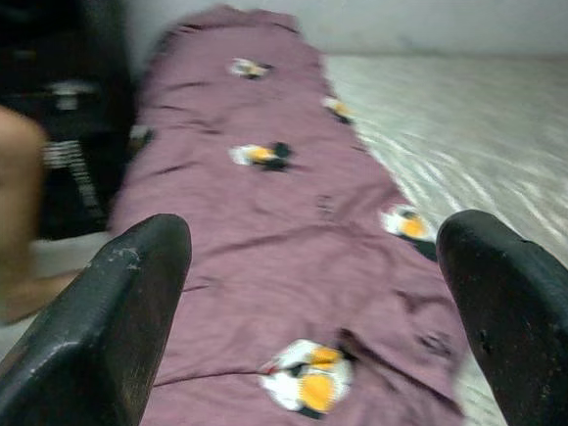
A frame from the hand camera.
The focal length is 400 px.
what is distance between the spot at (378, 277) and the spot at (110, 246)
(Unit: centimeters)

Approximately 51.6 cm

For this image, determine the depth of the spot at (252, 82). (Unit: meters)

Approximately 1.110 m

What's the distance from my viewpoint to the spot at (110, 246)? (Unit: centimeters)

Approximately 7.6 cm

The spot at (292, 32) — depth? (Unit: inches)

Approximately 51.4 in

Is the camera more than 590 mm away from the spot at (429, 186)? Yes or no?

Yes

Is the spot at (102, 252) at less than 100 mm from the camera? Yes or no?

Yes

